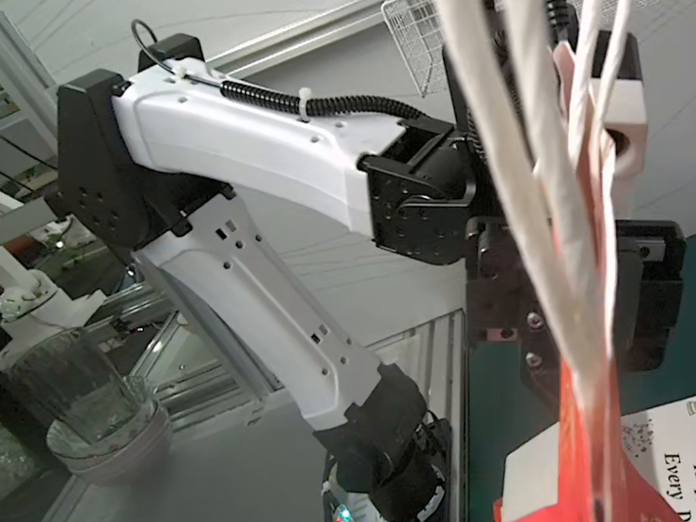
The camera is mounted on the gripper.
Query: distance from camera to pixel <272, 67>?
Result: ~791 millimetres
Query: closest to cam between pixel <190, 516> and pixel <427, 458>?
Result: pixel <427, 458>
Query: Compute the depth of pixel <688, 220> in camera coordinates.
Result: ~780 millimetres
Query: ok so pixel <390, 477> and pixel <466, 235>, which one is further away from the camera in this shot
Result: pixel <390, 477>
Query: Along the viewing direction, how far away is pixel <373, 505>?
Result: ~625 millimetres
